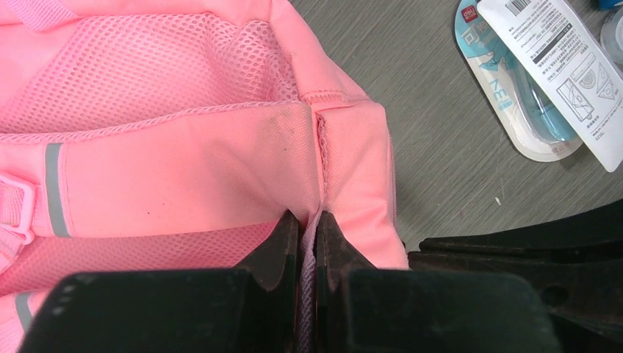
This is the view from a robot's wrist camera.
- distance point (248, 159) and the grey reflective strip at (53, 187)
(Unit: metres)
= 0.094
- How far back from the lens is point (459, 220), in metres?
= 0.293
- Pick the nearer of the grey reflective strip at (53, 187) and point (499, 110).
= grey reflective strip at (53, 187)
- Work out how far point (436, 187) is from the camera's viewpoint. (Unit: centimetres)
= 29.0
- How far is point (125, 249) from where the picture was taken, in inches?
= 5.9
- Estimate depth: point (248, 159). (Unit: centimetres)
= 13.2
